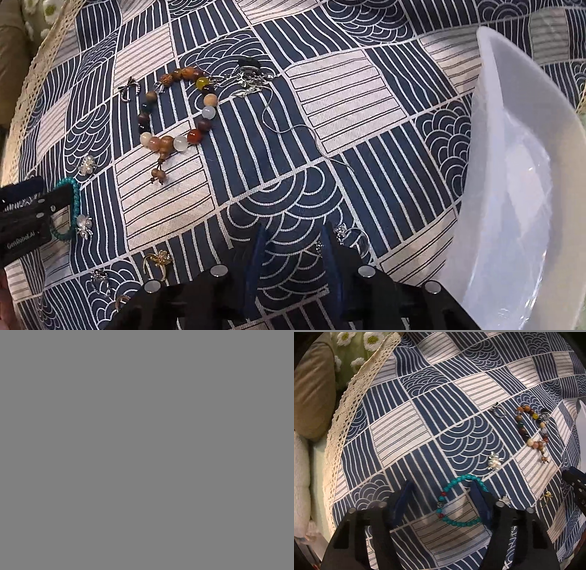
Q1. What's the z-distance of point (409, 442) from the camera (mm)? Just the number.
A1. 135

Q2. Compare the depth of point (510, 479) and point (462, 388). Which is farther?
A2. point (462, 388)

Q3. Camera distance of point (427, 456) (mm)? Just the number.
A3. 130

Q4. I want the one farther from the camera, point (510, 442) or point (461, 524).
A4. point (510, 442)

